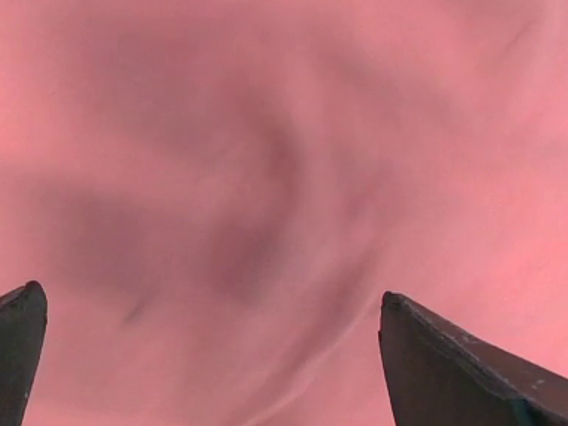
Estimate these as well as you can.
**How much farther forward along the approach axis is the cloth at (221, 107) than the fingertips?
a. 298 millimetres b. 151 millimetres c. 77 millimetres**
c

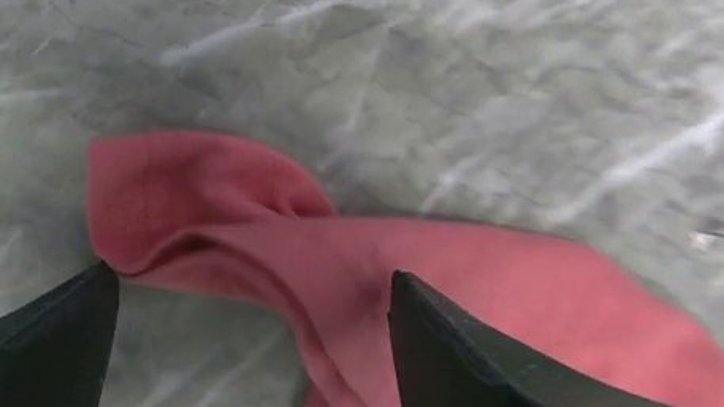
**How much farther forward along the approach axis is the red cloth at (209, 213) than the fingertips? A rough figure will do.**
12 millimetres

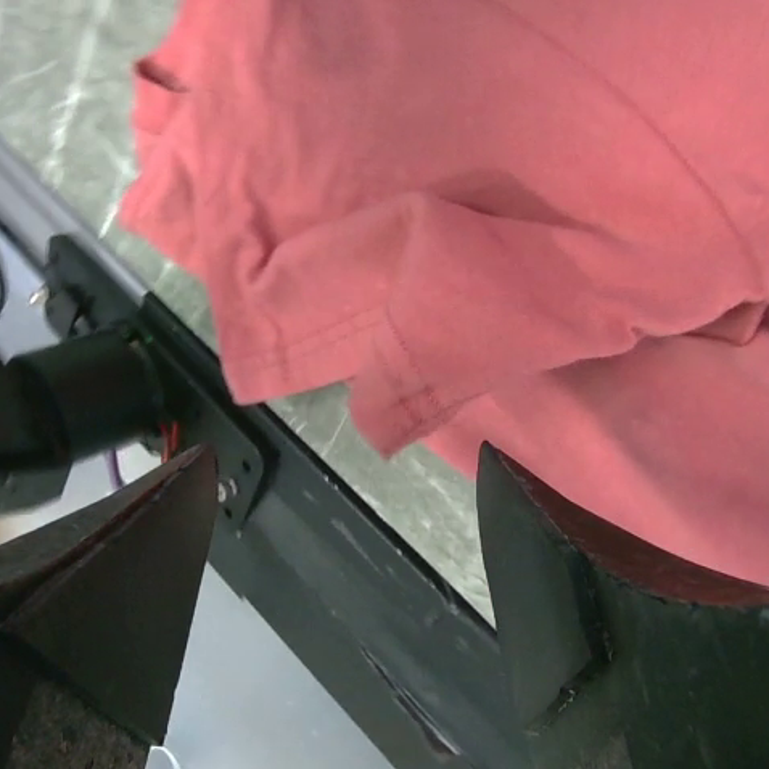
**How much farther forward along the approach axis is the red cloth at (523, 217) than the fingertips?
a. 29 millimetres b. 83 millimetres c. 49 millimetres d. 17 millimetres**
b

